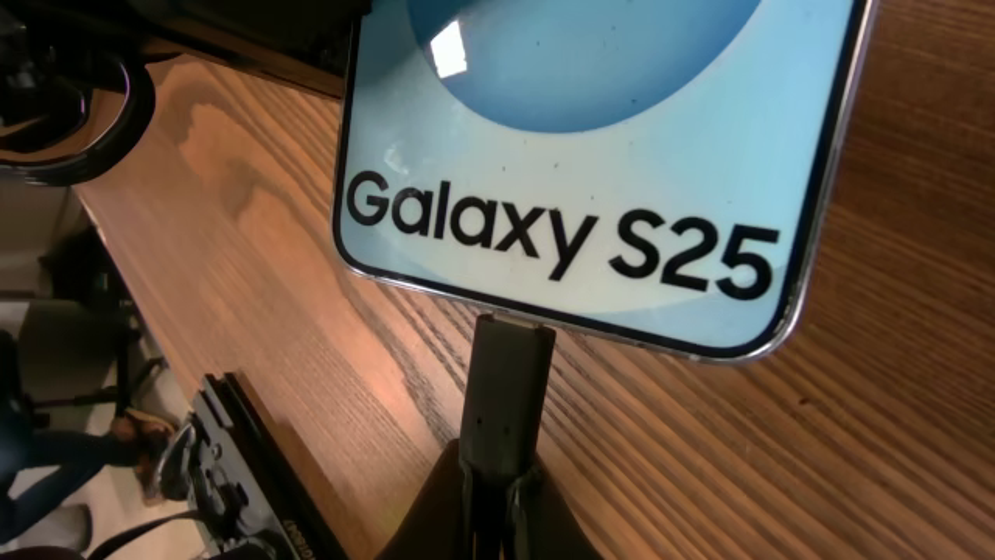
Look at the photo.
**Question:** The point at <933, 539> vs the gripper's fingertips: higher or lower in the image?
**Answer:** Lower

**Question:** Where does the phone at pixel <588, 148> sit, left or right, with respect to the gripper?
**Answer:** Right

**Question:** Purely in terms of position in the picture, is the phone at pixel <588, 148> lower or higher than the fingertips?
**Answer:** Higher

